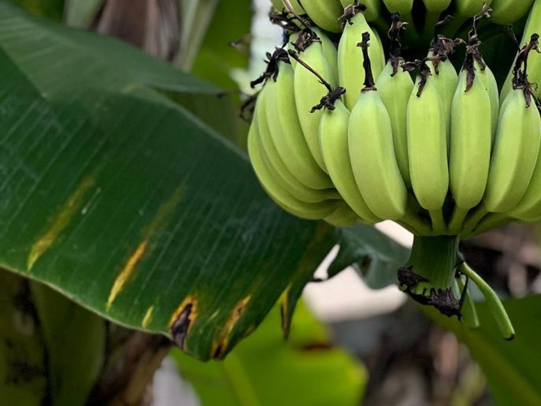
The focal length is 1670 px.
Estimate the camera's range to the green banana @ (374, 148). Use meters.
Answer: Maybe 1.165 m.
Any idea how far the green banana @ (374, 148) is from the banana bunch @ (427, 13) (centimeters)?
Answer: I'd say 14.2 cm.
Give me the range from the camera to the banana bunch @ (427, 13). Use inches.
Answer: The camera is 49.9 in from the banana bunch @ (427, 13).
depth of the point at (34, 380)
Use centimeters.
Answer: Roughly 154.3 cm from the viewpoint.
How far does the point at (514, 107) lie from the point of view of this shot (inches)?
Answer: Depth: 47.1 in.
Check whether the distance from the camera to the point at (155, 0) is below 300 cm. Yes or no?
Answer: Yes.
